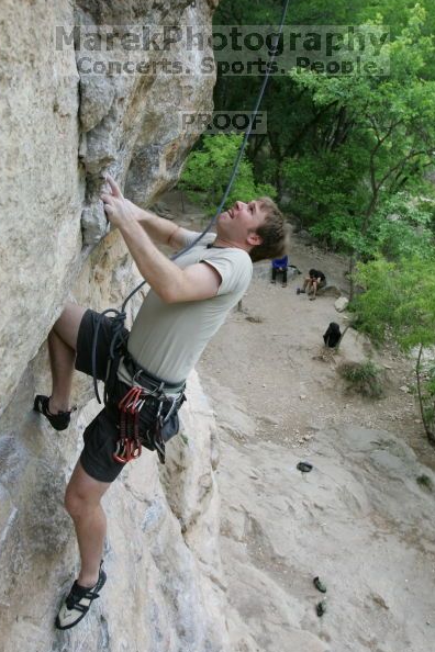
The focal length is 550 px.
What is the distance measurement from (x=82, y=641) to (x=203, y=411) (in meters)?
4.11

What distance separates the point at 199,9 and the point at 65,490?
344 cm

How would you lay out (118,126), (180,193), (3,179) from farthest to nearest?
(180,193) > (118,126) > (3,179)

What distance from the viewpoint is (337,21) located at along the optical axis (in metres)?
16.0

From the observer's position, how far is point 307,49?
51.6 ft

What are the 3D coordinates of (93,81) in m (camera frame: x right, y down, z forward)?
(-0.53, -1.05, 2.32)

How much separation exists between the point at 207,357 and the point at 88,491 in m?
9.59

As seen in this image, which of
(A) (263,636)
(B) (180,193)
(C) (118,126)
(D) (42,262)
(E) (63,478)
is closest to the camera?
(D) (42,262)

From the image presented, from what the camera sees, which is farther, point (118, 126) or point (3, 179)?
point (118, 126)

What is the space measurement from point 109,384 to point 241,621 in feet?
12.2

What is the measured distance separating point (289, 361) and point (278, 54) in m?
9.38

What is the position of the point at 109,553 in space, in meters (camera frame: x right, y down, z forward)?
(-0.70, 1.48, 3.62)

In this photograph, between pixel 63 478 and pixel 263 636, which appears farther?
pixel 263 636

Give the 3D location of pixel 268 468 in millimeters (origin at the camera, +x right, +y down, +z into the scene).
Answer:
(859, 2383, 9294)

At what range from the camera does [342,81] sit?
1281cm

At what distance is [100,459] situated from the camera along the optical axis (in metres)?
2.92

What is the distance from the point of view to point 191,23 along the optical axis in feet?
12.7

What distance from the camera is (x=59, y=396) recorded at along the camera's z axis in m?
3.24

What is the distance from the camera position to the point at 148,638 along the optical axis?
368 centimetres

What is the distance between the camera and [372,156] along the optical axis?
15.0m

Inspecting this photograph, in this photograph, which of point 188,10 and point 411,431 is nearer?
point 188,10

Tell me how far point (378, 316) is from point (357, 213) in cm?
610

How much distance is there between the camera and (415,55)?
12.1m
